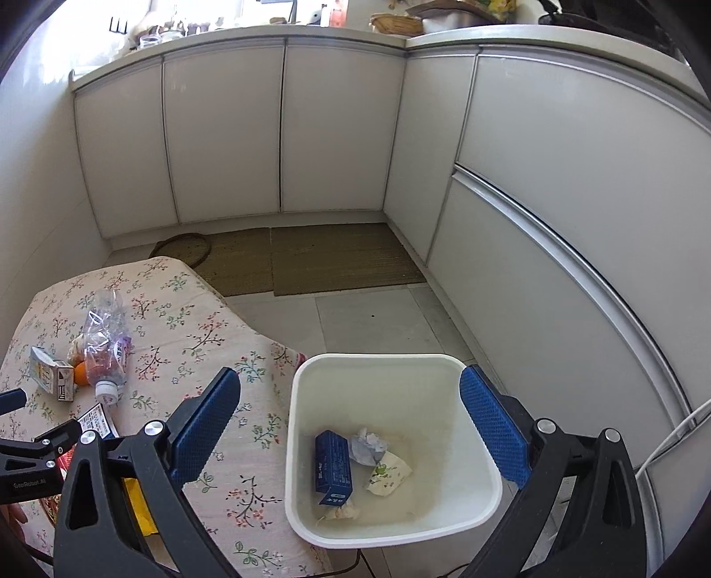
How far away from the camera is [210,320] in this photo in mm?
349

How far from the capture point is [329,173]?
919 mm

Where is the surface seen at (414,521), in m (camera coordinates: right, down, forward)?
(0.105, 0.365, 0.319)

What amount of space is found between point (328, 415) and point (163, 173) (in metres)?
0.929

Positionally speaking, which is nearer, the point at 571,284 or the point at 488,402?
the point at 488,402

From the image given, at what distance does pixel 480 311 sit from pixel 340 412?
38.4cm

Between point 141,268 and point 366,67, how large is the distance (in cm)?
86.7

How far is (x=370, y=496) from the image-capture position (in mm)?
382

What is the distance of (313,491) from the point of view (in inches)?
14.57

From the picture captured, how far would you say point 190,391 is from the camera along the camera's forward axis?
0.875ft

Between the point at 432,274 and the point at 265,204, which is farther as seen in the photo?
the point at 265,204

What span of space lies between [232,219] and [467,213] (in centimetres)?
82.4

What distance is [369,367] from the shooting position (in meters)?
0.335

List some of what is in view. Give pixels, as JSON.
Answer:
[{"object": "cluttered countertop", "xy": [266, 33]}]

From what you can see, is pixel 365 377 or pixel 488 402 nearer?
pixel 488 402

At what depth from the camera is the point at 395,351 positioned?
67.2cm

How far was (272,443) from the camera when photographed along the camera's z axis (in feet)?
0.800

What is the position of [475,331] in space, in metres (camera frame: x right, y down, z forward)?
(0.296, 0.086, 0.593)
